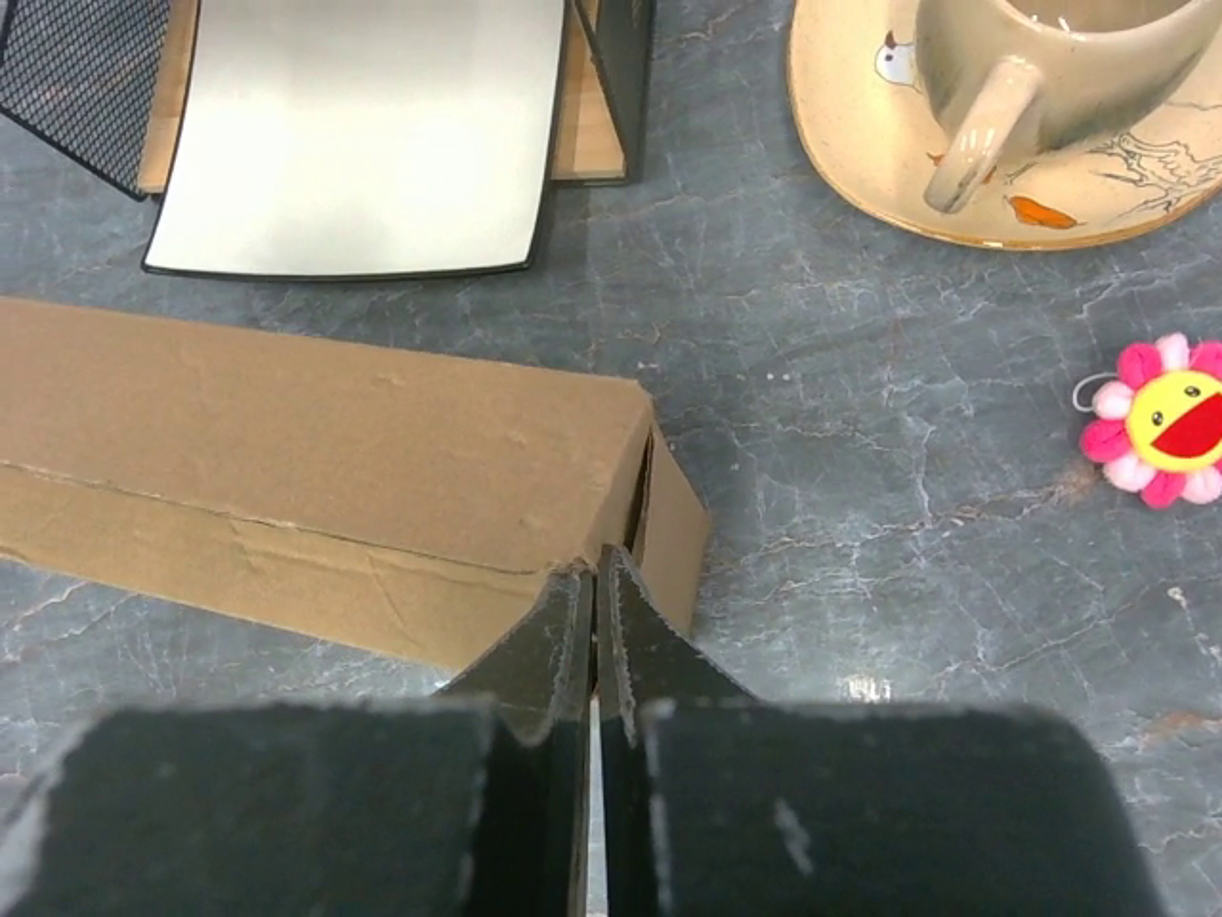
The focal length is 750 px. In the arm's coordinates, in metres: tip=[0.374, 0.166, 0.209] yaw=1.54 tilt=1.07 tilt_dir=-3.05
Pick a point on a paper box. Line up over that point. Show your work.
Paper box: at (371, 497)
Going straight down, the gripper lands at: (689, 588)
Offset right in the picture: about -0.051 m
Offset up in the picture: about 0.015 m
Picture right, in the arm's axes = (cos(yaw), sin(yaw)) = (cos(1.54), sin(1.54)) = (0.031, 1.000)
Picture up, in the arm's axes = (-sin(yaw), cos(yaw)) = (-1.000, 0.031)
Move = offset right * picture right + offset up * picture up = -0.051 * (0.031, 1.000) + 0.015 * (-1.000, 0.031) = (-0.017, -0.051) m
Goal = tip + move = (0.374, 0.166) + (-0.017, -0.051) = (0.357, 0.115) m
Distance to move = sqrt((-0.017)^2 + (-0.051)^2) = 0.054 m
Lined up before moving (within 0.02 m)? 0.054 >= 0.02, so no
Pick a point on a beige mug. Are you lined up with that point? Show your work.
Beige mug: at (1024, 77)
Going straight down, the gripper lands at: (689, 588)
Offset right in the picture: about 0.128 m
Offset up in the picture: about 0.169 m
Picture right, in the arm's axes = (cos(yaw), sin(yaw)) = (cos(1.54), sin(1.54)) = (0.031, 1.000)
Picture up, in the arm's axes = (-sin(yaw), cos(yaw)) = (-1.000, 0.031)
Move = offset right * picture right + offset up * picture up = 0.128 * (0.031, 1.000) + 0.169 * (-1.000, 0.031) = (-0.165, 0.133) m
Goal = tip + move = (0.374, 0.166) + (-0.165, 0.133) = (0.209, 0.299) m
Distance to move = sqrt((-0.165)^2 + 0.133^2) = 0.212 m
Lined up (within 0.02 m)? 0.212 >= 0.02, so no
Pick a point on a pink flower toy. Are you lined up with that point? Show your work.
Pink flower toy: at (1156, 434)
Going straight down, the gripper lands at: (689, 588)
Offset right in the picture: about 0.185 m
Offset up in the picture: about 0.057 m
Picture right, in the arm's axes = (cos(yaw), sin(yaw)) = (cos(1.54), sin(1.54)) = (0.031, 1.000)
Picture up, in the arm's axes = (-sin(yaw), cos(yaw)) = (-1.000, 0.031)
Move = offset right * picture right + offset up * picture up = 0.185 * (0.031, 1.000) + 0.057 * (-1.000, 0.031) = (-0.051, 0.187) m
Goal = tip + move = (0.374, 0.166) + (-0.051, 0.187) = (0.323, 0.353) m
Distance to move = sqrt((-0.051)^2 + 0.187^2) = 0.194 m
Lined up (within 0.02 m)? 0.194 >= 0.02, so no
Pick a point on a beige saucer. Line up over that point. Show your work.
Beige saucer: at (871, 134)
Going straight down, the gripper lands at: (689, 588)
Offset right in the picture: about 0.089 m
Offset up in the picture: about 0.203 m
Picture right, in the arm's axes = (cos(yaw), sin(yaw)) = (cos(1.54), sin(1.54)) = (0.031, 1.000)
Picture up, in the arm's axes = (-sin(yaw), cos(yaw)) = (-1.000, 0.031)
Move = offset right * picture right + offset up * picture up = 0.089 * (0.031, 1.000) + 0.203 * (-1.000, 0.031) = (-0.200, 0.095) m
Goal = tip + move = (0.374, 0.166) + (-0.200, 0.095) = (0.174, 0.261) m
Distance to move = sqrt((-0.200)^2 + 0.095^2) = 0.221 m
Lined up before moving (within 0.02 m)? 0.221 >= 0.02, so no
